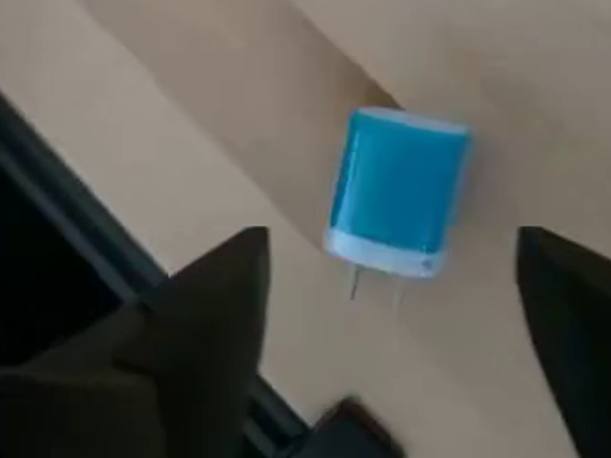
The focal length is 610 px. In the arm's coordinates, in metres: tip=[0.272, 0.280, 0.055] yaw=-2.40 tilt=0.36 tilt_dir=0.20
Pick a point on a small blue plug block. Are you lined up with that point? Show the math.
Small blue plug block: pixel (397, 190)
Going straight down, the gripper lands at: (423, 207)
Offset right in the image ≈ -0.007 m
Offset up in the image ≈ 0.003 m
Image right, in the arm's axes = (cos(yaw), sin(yaw)) = (cos(-2.40), sin(-2.40)) = (-0.737, -0.675)
Image up, in the arm's axes = (-sin(yaw), cos(yaw)) = (0.675, -0.737)
Move = offset right × image right + offset up × image up = -0.007 × (-0.737, -0.675) + 0.003 × (0.675, -0.737) = (0.007, 0.003) m
Target = tip + move = (0.272, 0.280) + (0.007, 0.003) = (0.279, 0.283) m
Distance to move = √(0.007² + 0.003²) = 0.008 m
Lined up (within 0.02 m)? 0.008 < 0.02, so yes
